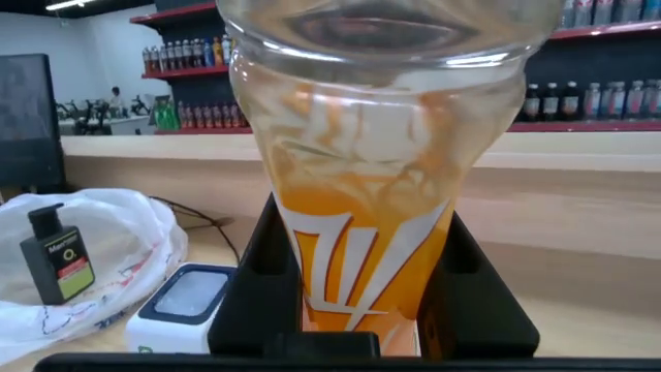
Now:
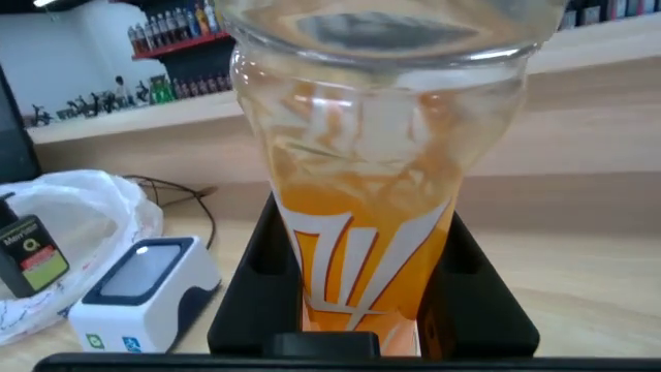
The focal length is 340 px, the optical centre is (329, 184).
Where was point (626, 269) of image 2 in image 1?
[604, 336]
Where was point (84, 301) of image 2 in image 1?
[140, 315]
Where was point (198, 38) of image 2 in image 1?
[211, 68]
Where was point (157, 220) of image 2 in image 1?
[183, 244]
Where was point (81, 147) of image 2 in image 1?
[101, 161]
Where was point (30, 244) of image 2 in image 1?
[69, 254]
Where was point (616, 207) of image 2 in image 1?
[594, 282]
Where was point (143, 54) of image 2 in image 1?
[153, 74]
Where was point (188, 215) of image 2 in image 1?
[208, 242]
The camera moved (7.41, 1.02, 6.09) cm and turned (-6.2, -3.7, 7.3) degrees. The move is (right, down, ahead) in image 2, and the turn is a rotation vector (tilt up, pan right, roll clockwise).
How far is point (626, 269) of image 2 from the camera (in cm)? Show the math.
Same point in image 1: (604, 336)
Lens distortion: small
With the camera's turn undone = (604, 336) rotated by (6.2, 3.7, -7.3) degrees = (647, 264)
Disparity in x = 647 - 626 = 21 px
Pixels from centre = 647 - 329 = 318 px
Depth = (focal length * move right - pixels from centre * move ahead) / disparity = (340 * 7.41 - 318 * 6.09) / 21 = (2519.4 - 1936.62) / 21 = 582.78 / 21 = 27.8 cm
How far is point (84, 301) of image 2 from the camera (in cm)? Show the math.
Same point in image 1: (140, 315)
Lens distortion: small
With the camera's turn undone = (140, 315) rotated by (6.2, 3.7, -7.3) degrees = (189, 291)
Disparity in x = 189 - 84 = 105 px
Pixels from centre = 189 - 329 = -140 px
Depth = (focal length * move right - pixels from centre * move ahead) / disparity = (340 * 7.41 - (-140) * 6.09) / 105 = (2519.4 - (-852.6)) / 105 = 3372 / 105 = 32.1 cm
